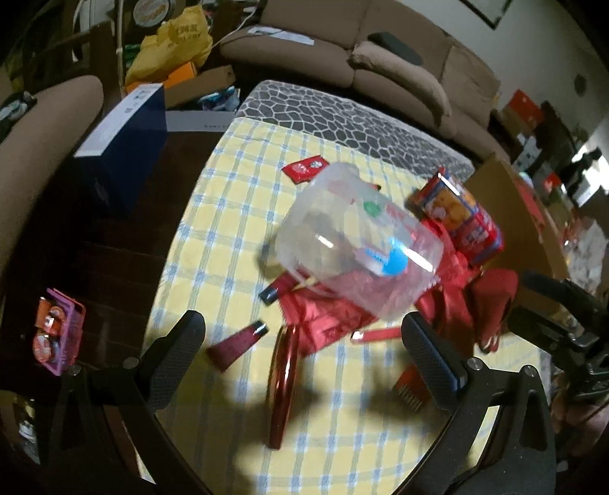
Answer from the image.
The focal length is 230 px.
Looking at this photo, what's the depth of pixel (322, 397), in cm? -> About 16.8 cm
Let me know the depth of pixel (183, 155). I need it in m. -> About 0.768 m
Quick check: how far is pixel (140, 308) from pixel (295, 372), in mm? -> About 530 mm
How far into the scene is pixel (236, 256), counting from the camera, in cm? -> About 21.0 cm
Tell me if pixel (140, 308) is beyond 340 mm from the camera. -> Yes
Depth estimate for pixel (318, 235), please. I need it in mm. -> About 151 mm
